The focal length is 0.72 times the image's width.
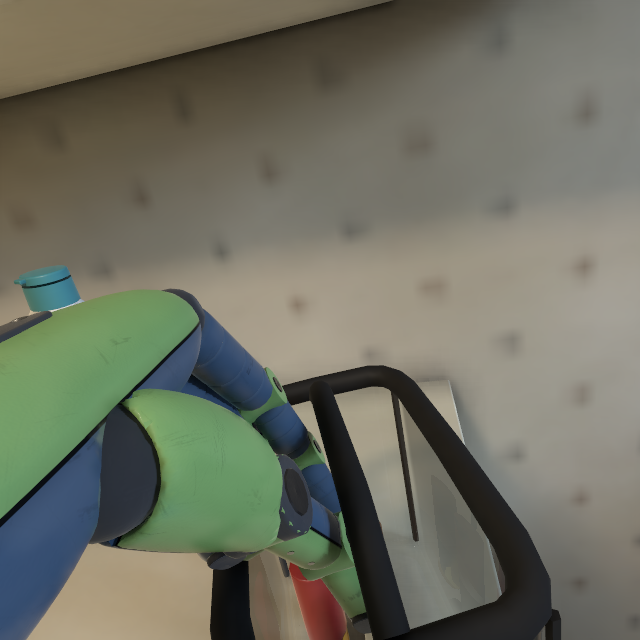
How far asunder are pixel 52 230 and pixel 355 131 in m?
0.322

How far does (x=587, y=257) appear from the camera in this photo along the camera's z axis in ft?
1.385

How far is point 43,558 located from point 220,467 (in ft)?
0.108

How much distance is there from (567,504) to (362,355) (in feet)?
0.955

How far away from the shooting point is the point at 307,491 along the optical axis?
5.12 inches

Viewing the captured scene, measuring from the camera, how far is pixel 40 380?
0.223 ft

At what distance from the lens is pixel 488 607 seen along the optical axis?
0.123 meters

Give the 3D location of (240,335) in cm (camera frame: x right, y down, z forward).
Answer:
(-8.5, 1.6, 49.8)

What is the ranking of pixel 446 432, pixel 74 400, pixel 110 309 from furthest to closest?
1. pixel 446 432
2. pixel 110 309
3. pixel 74 400

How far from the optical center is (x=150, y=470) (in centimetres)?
7.6

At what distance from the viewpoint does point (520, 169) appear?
1.318 ft

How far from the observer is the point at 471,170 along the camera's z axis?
0.407 metres

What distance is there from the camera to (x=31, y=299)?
0.344 metres

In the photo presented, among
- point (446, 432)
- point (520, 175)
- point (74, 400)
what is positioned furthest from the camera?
point (520, 175)

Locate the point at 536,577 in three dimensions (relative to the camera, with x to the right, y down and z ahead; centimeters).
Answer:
(5.9, 7.0, 12.7)

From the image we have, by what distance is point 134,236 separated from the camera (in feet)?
1.546

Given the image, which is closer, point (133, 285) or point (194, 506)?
point (194, 506)

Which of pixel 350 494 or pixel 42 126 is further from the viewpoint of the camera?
pixel 42 126

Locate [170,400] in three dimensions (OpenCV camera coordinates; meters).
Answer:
(-0.027, 0.014, 0.084)

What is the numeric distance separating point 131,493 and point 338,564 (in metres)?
0.094

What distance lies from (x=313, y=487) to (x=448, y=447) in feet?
0.180

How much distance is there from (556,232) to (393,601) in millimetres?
382

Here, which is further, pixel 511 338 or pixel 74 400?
pixel 511 338
